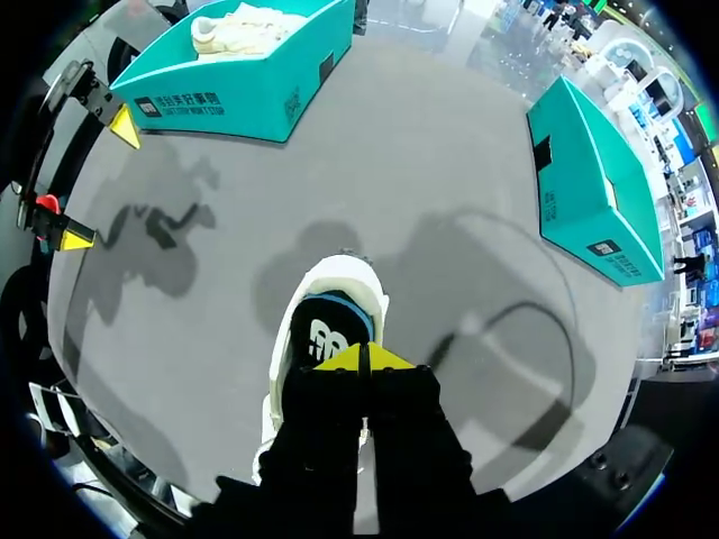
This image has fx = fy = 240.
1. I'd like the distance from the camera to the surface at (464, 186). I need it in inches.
11.6
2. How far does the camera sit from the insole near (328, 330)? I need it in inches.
6.2
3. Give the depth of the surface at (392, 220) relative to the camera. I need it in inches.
10.8
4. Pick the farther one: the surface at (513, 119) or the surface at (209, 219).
surface at (513, 119)
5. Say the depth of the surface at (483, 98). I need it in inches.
13.4
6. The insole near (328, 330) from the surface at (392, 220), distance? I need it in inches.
6.4
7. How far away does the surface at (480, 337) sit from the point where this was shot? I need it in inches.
10.2
